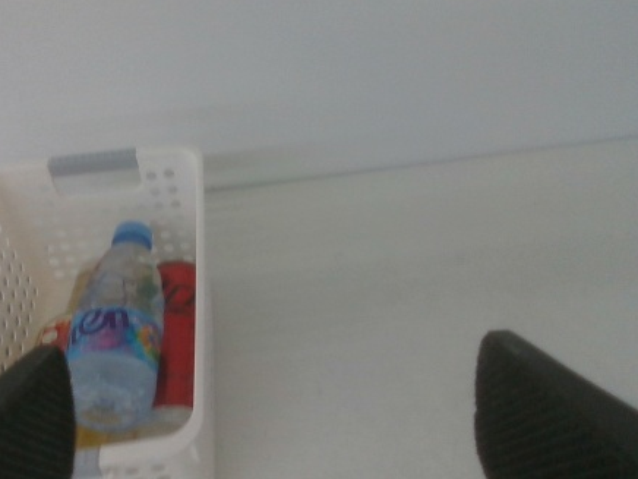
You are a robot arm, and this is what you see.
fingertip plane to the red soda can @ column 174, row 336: 12.8in
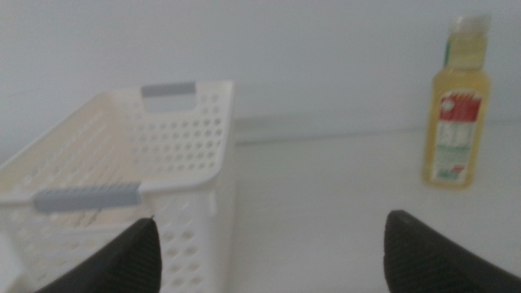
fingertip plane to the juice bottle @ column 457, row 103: 12.4in
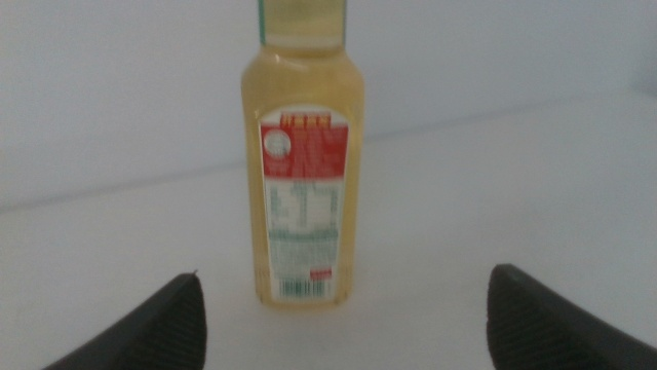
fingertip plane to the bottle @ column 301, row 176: 4.5in
